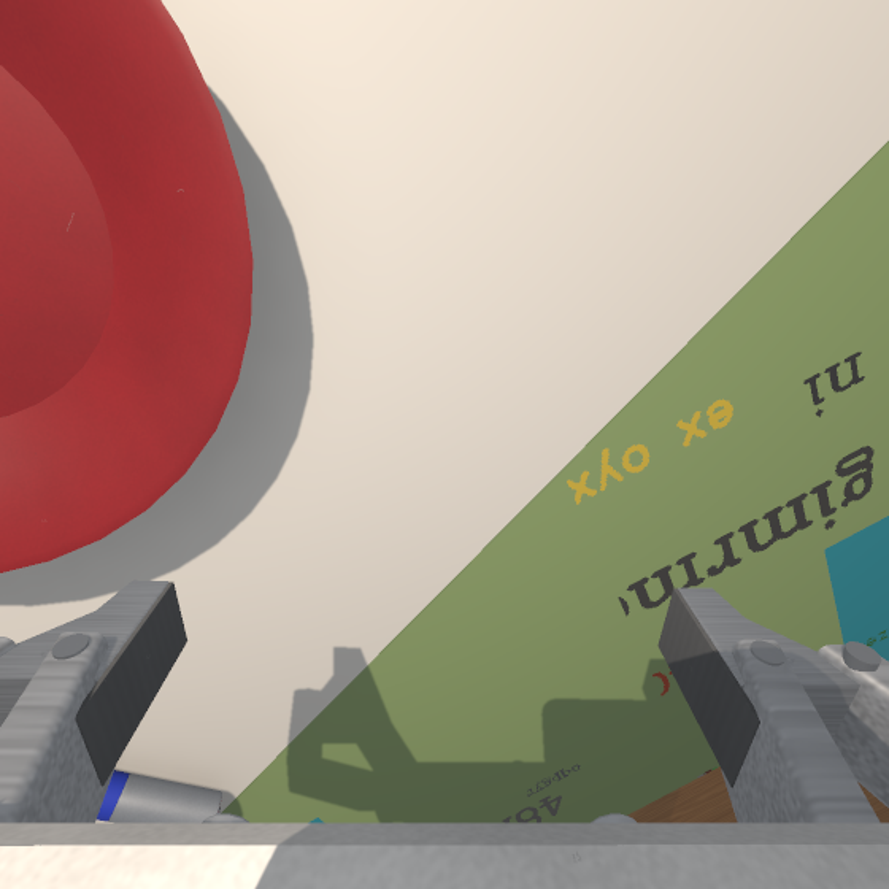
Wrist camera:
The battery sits 15.6 cm from the gripper's fingertips.
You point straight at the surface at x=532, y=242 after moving 3.0 cm to the right and 6.3 cm up.
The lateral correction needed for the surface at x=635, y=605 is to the right.
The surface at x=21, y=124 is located 13.9 cm from the end effector's fingertips.
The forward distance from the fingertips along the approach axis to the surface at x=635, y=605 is 7.9 cm.
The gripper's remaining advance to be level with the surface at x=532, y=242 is 8.0 cm.
